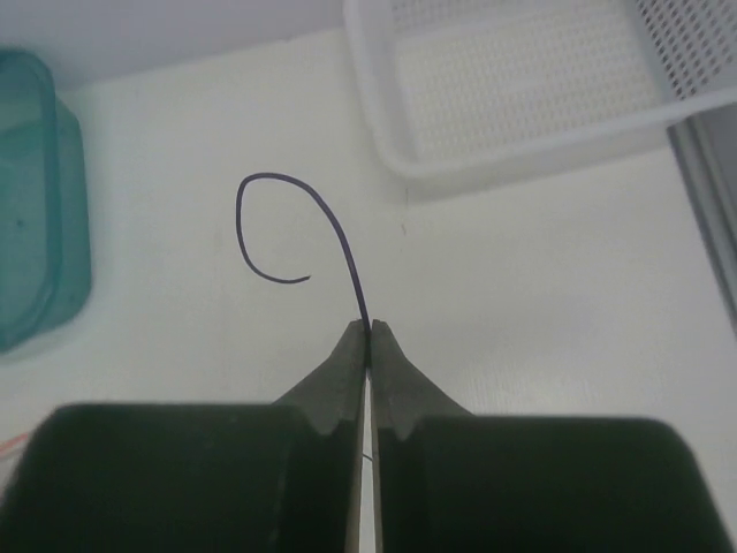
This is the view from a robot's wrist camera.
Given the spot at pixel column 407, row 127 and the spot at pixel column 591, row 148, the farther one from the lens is the spot at pixel column 407, row 127.
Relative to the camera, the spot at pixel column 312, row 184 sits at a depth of 54.1 cm.
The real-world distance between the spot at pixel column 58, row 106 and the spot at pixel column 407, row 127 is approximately 41.4 cm.
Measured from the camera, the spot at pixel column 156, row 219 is 55.6 cm away.
